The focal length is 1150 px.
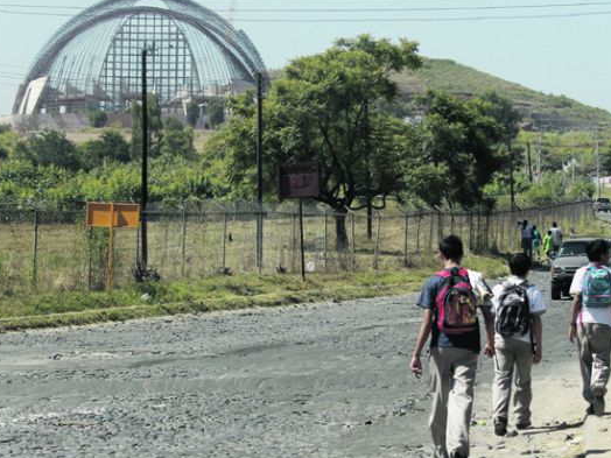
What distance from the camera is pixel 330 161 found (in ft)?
172

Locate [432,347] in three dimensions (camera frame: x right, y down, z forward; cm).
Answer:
(105, 99, 954)

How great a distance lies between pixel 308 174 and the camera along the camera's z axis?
35399 millimetres

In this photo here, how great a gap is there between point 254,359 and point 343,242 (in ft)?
79.5

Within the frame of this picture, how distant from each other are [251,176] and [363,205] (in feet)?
18.8

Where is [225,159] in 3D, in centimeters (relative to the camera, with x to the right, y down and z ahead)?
(-373, -327, 5403)

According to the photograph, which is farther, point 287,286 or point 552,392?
point 287,286

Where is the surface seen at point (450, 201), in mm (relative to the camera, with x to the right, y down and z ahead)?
(6714, -1294, 53162)

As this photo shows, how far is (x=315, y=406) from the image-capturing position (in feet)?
42.5

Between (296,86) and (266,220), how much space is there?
14.8 m

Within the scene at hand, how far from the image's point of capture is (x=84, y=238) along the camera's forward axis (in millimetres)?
28892

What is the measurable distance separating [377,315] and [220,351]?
26.7 feet

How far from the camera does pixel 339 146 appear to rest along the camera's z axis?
51.8m

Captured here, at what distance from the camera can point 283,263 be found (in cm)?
3627

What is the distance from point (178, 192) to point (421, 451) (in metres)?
68.0

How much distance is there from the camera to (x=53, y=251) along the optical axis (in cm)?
3896

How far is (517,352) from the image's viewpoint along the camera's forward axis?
11.0 m

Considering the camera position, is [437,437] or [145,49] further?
[145,49]

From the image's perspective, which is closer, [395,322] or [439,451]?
[439,451]

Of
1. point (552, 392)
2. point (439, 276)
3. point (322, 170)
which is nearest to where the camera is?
point (439, 276)

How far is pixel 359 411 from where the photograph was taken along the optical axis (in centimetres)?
1249

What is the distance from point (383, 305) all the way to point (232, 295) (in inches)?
162

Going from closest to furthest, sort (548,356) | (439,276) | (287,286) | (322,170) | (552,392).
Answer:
(439,276) < (552,392) < (548,356) < (287,286) < (322,170)
